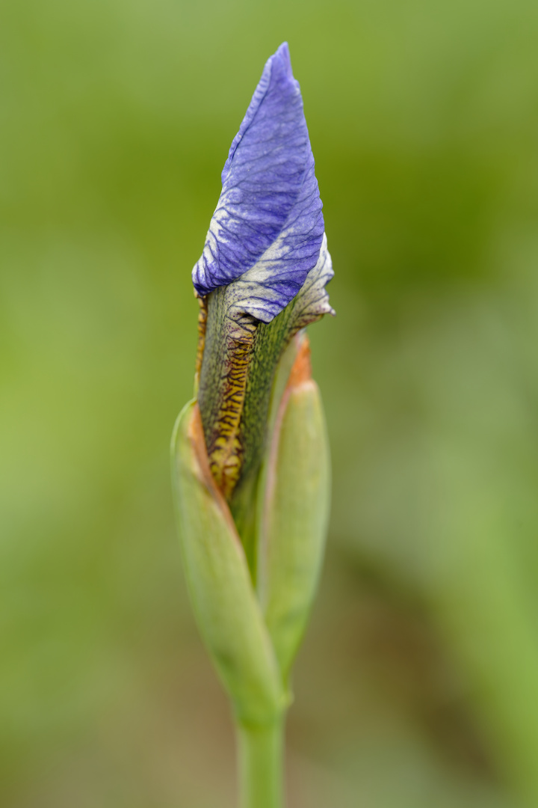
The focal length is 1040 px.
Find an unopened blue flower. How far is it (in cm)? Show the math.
Position in the image: (265, 204)
Endpoints: (253, 316), (285, 42)
Apparent size = sqrt((285 - 253)**2 + (316 - 42)**2) = 276 px
Real size ~ 2.9 cm
Distance = focal length * real size / apparent size = 1040 * 2.9 / 276 = 10.9 cm
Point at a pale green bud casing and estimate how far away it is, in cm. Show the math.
Position in the image: (294, 512)
Endpoints: (284, 684), (303, 335)
Apparent size = sqrt((303 - 284)**2 + (684 - 335)**2) = 350 px
Real size ~ 4.5 cm
Distance = focal length * real size / apparent size = 1040 * 4.5 / 350 = 13.4 cm
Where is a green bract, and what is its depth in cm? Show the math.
Position in the image: (282, 539)
Endpoints: (243, 723), (301, 335)
Apparent size = sqrt((301 - 243)**2 + (723 - 335)**2) = 392 px
Real size ~ 5.0 cm
Distance = focal length * real size / apparent size = 1040 * 5.0 / 392 = 13.3 cm
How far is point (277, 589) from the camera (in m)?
0.136
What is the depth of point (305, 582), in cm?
13.8
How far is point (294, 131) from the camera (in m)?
0.106
